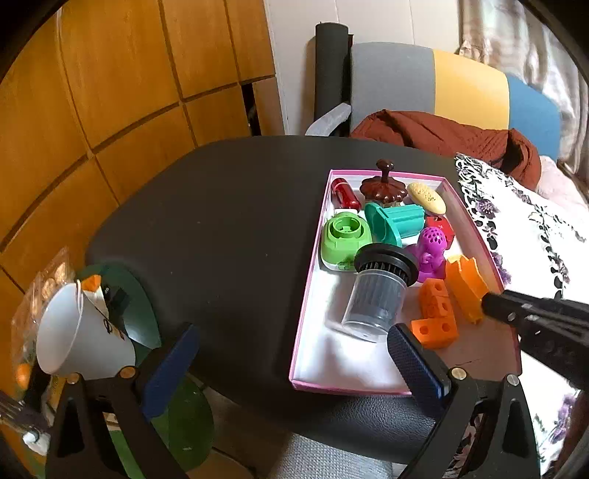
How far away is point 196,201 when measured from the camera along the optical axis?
1.229 ft

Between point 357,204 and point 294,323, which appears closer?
point 294,323

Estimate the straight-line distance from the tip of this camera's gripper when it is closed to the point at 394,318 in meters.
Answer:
0.077

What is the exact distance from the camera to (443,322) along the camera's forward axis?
0.146m

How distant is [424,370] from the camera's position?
2.70 inches

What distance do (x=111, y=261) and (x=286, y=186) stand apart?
339 millimetres

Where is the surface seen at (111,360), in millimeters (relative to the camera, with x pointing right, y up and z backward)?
(-174, -99, -148)

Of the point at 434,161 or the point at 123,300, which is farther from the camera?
the point at 434,161

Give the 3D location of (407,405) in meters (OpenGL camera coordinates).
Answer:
(0.088, -0.113, -0.130)

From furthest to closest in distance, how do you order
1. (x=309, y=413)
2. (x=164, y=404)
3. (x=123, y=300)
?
(x=123, y=300) → (x=309, y=413) → (x=164, y=404)

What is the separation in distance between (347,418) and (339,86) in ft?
4.005

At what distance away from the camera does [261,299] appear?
22.3cm

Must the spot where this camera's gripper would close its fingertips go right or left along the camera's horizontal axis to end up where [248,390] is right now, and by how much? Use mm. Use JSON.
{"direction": "left", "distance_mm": 36}

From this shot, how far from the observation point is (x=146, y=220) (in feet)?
1.207

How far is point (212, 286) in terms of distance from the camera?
0.242 meters

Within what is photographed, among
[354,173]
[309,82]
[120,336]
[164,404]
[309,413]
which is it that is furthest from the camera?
[309,82]

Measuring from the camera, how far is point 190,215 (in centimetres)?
34.8

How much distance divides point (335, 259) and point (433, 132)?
708mm

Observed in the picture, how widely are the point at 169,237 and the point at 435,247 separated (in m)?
0.354

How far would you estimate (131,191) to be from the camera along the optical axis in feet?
1.820

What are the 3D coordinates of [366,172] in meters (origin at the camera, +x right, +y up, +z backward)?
(0.112, 0.130, -0.314)

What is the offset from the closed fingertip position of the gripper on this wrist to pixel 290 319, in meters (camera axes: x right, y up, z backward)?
(-0.002, -0.022, -0.073)

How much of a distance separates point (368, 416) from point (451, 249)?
0.676ft

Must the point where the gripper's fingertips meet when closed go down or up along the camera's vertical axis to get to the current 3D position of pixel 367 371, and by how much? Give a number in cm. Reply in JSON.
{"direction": "down", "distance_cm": 5.3}

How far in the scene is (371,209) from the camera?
0.246 metres

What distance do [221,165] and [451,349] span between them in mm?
528
